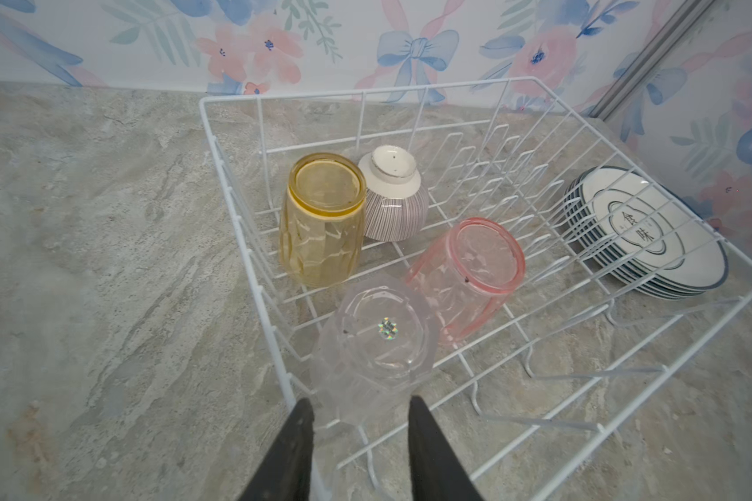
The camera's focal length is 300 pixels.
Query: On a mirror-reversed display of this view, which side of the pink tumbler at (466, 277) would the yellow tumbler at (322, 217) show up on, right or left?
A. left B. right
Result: B
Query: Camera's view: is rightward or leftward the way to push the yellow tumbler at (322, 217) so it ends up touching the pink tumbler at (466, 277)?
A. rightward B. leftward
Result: A
